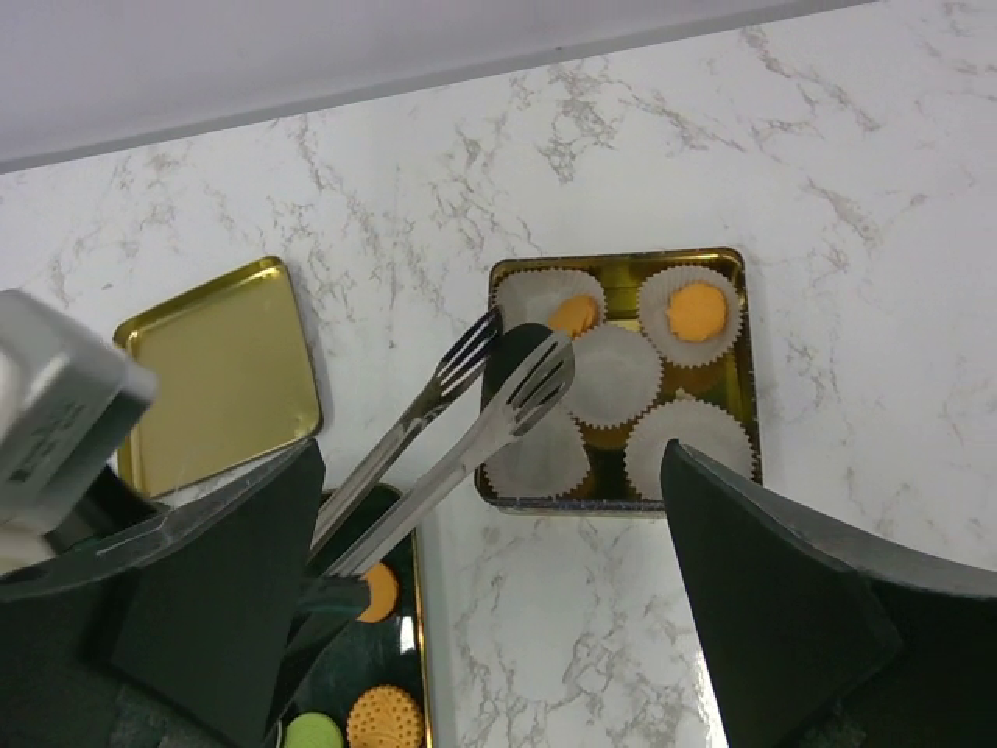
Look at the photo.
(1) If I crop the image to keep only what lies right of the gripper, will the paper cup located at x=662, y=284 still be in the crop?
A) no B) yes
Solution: B
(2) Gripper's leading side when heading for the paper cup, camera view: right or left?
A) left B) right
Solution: B
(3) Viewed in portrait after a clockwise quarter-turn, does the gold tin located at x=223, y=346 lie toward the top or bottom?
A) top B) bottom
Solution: A
